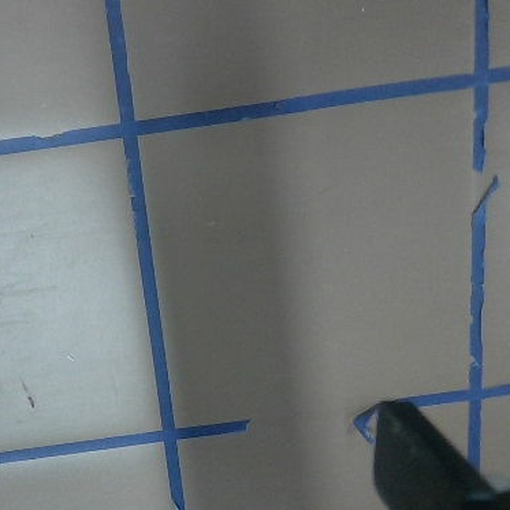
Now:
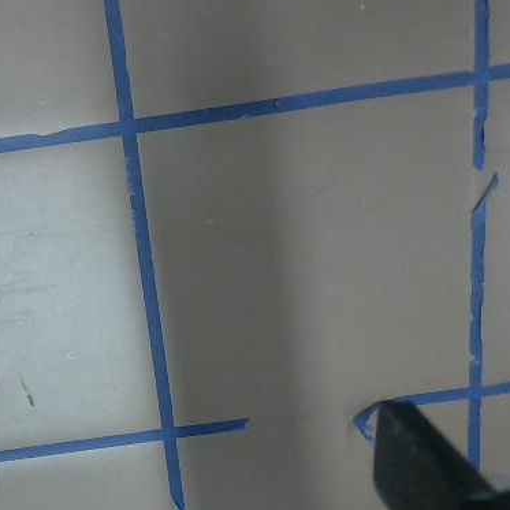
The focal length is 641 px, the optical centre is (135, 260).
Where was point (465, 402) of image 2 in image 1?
[465, 404]
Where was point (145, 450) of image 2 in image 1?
[146, 451]
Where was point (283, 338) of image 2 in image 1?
[284, 340]
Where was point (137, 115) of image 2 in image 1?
[138, 117]
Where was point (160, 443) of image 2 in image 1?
[161, 445]
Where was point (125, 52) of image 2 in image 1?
[126, 54]
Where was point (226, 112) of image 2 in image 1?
[227, 114]
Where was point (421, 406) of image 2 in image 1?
[422, 408]
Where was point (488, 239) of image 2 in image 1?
[488, 242]
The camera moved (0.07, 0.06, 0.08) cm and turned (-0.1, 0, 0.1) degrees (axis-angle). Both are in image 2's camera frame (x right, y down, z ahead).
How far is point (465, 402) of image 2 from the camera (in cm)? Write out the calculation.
In image 1: (465, 404)
Lens distortion: small
Corrected for the turn = (465, 404) rotated by (0.1, 0, -0.1) degrees = (465, 402)
Shift in x = 465 - 465 = 0 px, too small to triangulate
Estimated depth: about 49.5 cm
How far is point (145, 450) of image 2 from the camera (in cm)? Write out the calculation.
In image 1: (146, 451)
Lens distortion: small
Corrected for the turn = (146, 451) rotated by (0.1, 0, -0.1) degrees = (146, 450)
Shift in x = 146 - 145 = 1 px, too small to triangulate
Estimated depth: about 50.1 cm
